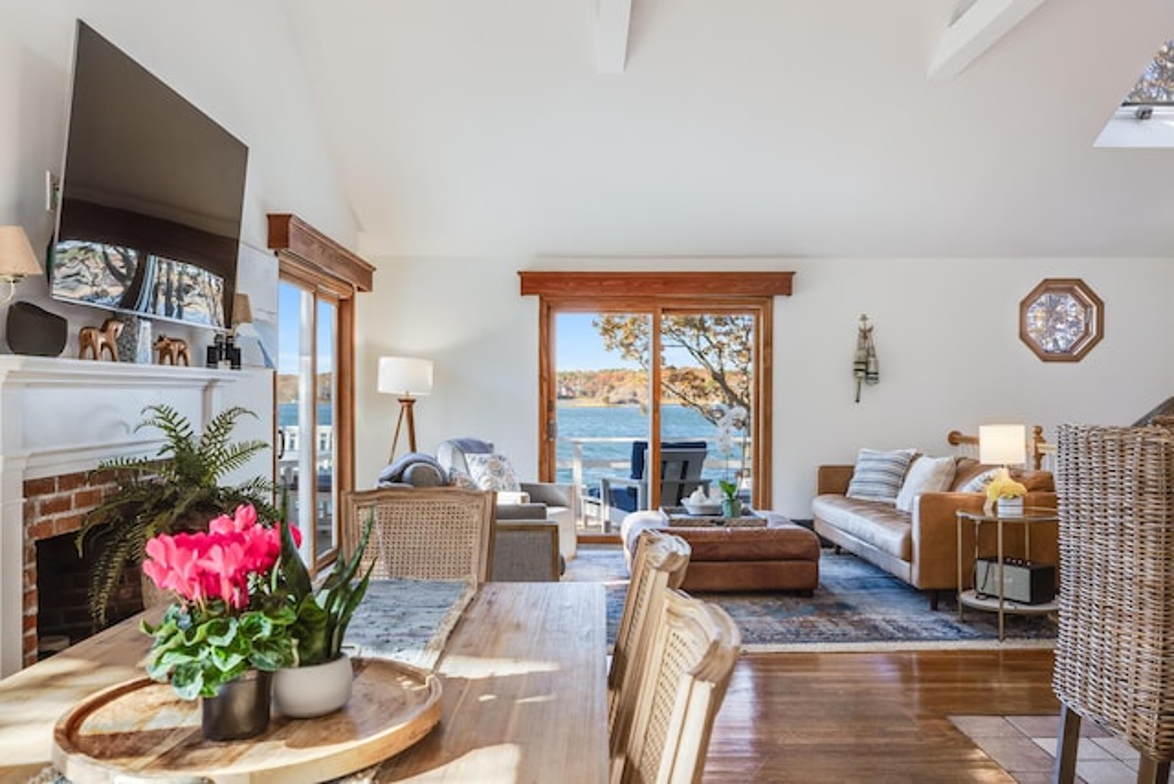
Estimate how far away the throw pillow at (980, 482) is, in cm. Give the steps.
Endpoints: (958, 490), (997, 470)
True size ≈ 27.0 cm
Apparent size = √((997 - 958)² + (490 - 470)²) = 44 px
Focal length ≈ 870 px
Depth = focal length · true size / apparent size = 870 · 27.0 / 44 = 533.9 cm
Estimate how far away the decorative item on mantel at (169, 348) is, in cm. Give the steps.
Endpoints: (153, 350), (189, 350)
True size ≈ 14.8 cm
Apparent size = 189 - 153 = 36 px
Depth = focal length · true size / apparent size = 870 · 14.8 / 36 = 357.7 cm
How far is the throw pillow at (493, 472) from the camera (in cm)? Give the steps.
Endpoints: (468, 473), (516, 473)
True size ≈ 33.0 cm
Apparent size = 516 - 468 = 48 px
Depth = focal length · true size / apparent size = 870 · 33.0 / 48 = 598.1 cm
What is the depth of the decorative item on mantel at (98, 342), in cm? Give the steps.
Endpoints: (78, 335), (121, 335)
True size ≈ 15.1 cm
Apparent size = 121 - 78 = 43 px
Depth = focal length · true size / apparent size = 870 · 15.1 / 43 = 305.5 cm
